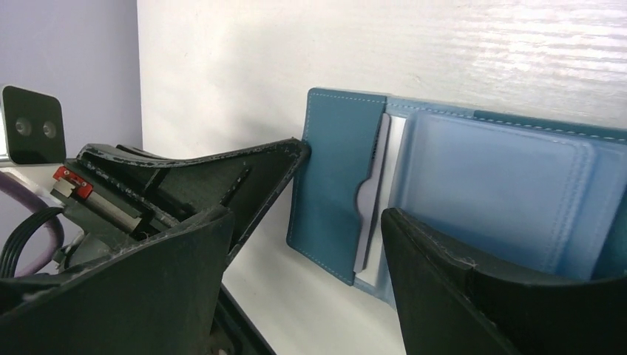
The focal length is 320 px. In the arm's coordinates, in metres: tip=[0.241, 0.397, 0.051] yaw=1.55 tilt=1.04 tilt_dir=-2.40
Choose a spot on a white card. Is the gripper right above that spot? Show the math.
White card: pixel (367, 214)
Spot straight below the gripper: (362, 200)
Offset right in the picture ≈ 0.004 m
Offset up in the picture ≈ -0.007 m
Picture right, in the arm's axes = (cos(yaw), sin(yaw)) = (cos(1.55), sin(1.55)) = (0.021, 1.000)
Picture up, in the arm's axes = (-sin(yaw), cos(yaw)) = (-1.000, 0.021)
Move = offset right · picture right + offset up · picture up = 0.004 · (0.021, 1.000) + (-0.007) · (-1.000, 0.021) = (0.007, 0.004) m
Goal = tip + move = (0.241, 0.397) + (0.007, 0.004) = (0.248, 0.401) m
Length of the move = √(0.007² + 0.004²) = 0.008 m
Lined up (within 0.02 m)? 0.008 < 0.02, so yes
